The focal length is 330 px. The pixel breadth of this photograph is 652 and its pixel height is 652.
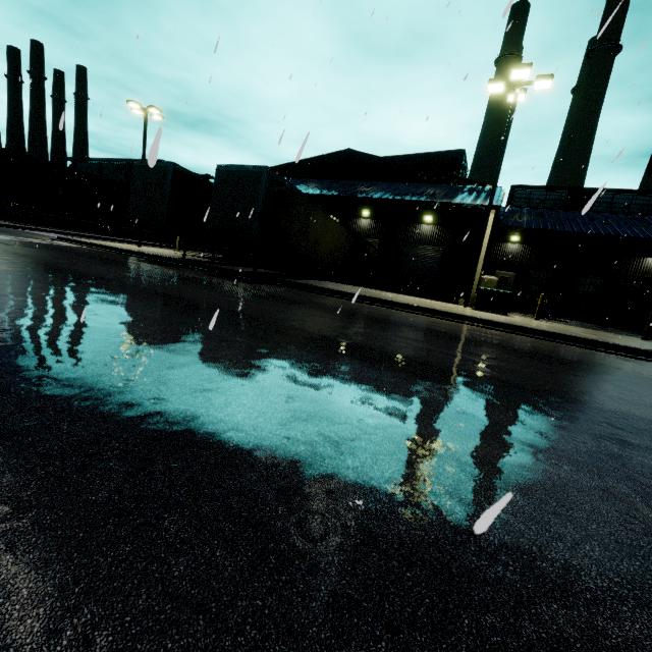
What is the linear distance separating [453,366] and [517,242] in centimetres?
2742

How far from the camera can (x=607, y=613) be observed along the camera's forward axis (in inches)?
56.4

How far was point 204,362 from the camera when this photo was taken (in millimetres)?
3705

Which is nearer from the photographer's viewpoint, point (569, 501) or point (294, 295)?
point (569, 501)

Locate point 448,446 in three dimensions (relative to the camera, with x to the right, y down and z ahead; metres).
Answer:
(1.01, 0.99, 2.67)

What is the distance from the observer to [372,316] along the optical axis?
377 inches

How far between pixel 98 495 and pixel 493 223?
26.0m

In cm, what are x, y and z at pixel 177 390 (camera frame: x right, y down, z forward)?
(-132, 58, 290)

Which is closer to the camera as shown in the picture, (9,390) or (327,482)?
(327,482)

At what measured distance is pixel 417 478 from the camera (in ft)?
7.17

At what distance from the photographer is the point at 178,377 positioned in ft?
10.5

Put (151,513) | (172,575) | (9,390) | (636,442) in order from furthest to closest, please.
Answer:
(636,442), (9,390), (151,513), (172,575)

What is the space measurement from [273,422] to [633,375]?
8.16 meters

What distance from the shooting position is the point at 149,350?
3783mm

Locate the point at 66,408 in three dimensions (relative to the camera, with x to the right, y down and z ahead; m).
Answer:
(-1.87, 0.59, 2.36)

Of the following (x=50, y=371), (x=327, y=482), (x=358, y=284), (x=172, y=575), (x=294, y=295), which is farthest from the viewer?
(x=358, y=284)

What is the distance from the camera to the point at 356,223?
27.2m

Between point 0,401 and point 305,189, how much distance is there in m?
23.5

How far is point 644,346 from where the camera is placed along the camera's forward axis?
414 inches

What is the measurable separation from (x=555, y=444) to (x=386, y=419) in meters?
1.59

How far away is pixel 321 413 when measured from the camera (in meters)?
2.91

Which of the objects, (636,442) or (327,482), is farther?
(636,442)

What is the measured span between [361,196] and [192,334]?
18.6m
